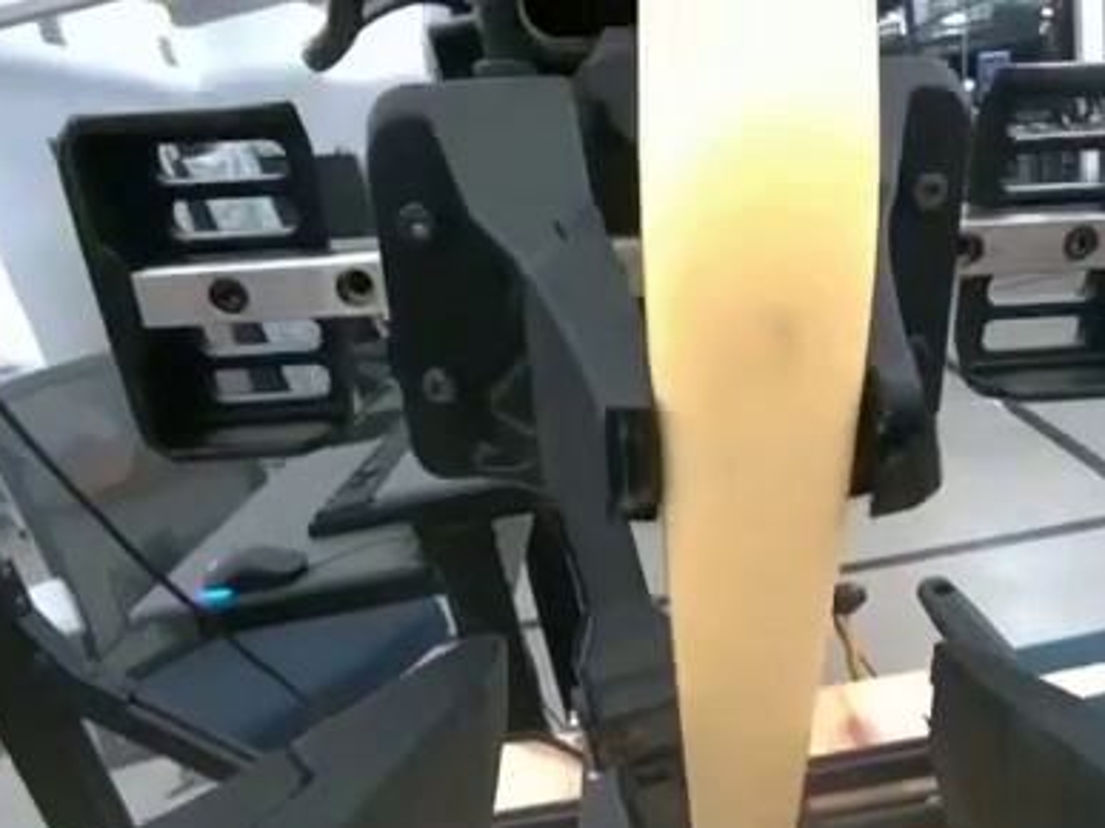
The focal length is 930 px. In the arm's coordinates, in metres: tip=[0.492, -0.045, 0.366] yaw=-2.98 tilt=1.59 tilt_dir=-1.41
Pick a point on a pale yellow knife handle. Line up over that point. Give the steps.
Pale yellow knife handle: at (755, 67)
Where the gripper would land: (731, 676)
Gap right in the image: about 0.010 m
Gap up in the image: about -0.020 m (measured in the arm's xy plane; from this camera angle, the point appears above the landing spot)
Image right, in the arm's axes = (cos(yaw), sin(yaw)) = (cos(-2.98), sin(-2.98)) = (-0.987, -0.161)
Image up, in the arm's axes = (-sin(yaw), cos(yaw)) = (0.161, -0.987)
Move = gap right * image right + gap up * image up = 0.010 * (-0.987, -0.161) + (-0.020) * (0.161, -0.987) = (-0.013, 0.018) m
Target = tip + move = (0.492, -0.045) + (-0.013, 0.018) = (0.479, -0.027) m
Length of the move = sqrt((-0.013)^2 + 0.018^2) = 0.022 m
Lined up already (within 0.02 m)? 0.022 >= 0.02, so no
